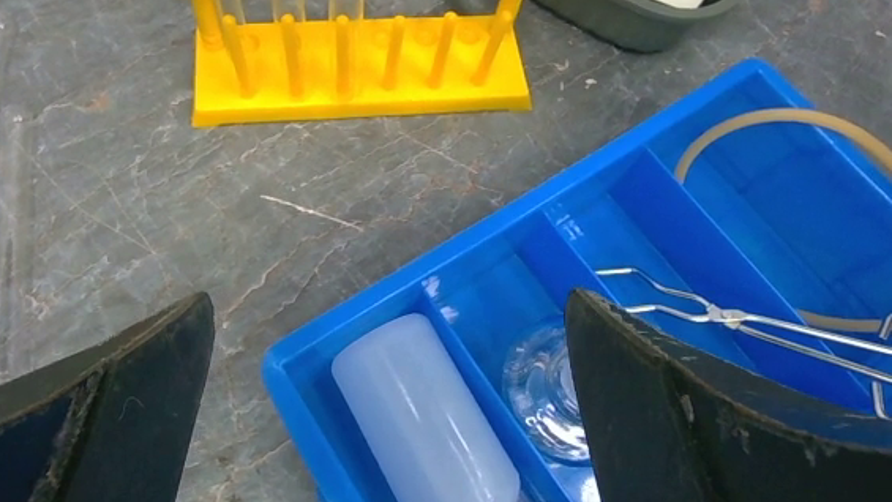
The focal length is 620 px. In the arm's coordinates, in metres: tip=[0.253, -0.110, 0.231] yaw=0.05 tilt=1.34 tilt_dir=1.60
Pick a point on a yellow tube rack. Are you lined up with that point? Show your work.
Yellow tube rack: at (412, 65)
Spot straight below the gripper: (366, 422)
Error right in the picture ≈ 0.029 m
Error up in the picture ≈ 0.248 m
Picture right, in the arm's axes = (cos(yaw), sin(yaw)) = (cos(0.05), sin(0.05)) = (0.999, 0.050)
Picture up, in the arm's axes = (-sin(yaw), cos(yaw)) = (-0.050, 0.999)
Move = error right × picture right + error up × picture up = 0.029 × (0.999, 0.050) + 0.248 × (-0.050, 0.999) = (0.017, 0.249) m
New position = tip + move = (0.253, -0.110) + (0.017, 0.249) = (0.270, 0.139) m
Length of the move = √(0.017² + 0.249²) = 0.250 m
Lined up (within 0.02 m)? 0.250 ≥ 0.02, so no
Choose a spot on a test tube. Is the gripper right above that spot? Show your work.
Test tube: at (346, 10)
Spot straight below the gripper: (366, 422)
Error right in the picture ≈ -0.017 m
Error up in the picture ≈ 0.218 m
Picture right, in the arm's axes = (cos(yaw), sin(yaw)) = (cos(0.05), sin(0.05)) = (0.999, 0.050)
Picture up, in the arm's axes = (-sin(yaw), cos(yaw)) = (-0.050, 0.999)
Move = error right × picture right + error up × picture up = -0.017 × (0.999, 0.050) + 0.218 × (-0.050, 0.999) = (-0.028, 0.217) m
New position = tip + move = (0.253, -0.110) + (-0.028, 0.217) = (0.225, 0.107) m
Length of the move = √((-0.028)² + 0.217²) = 0.219 m
Lined up (within 0.02 m)? 0.219 ≥ 0.02, so no
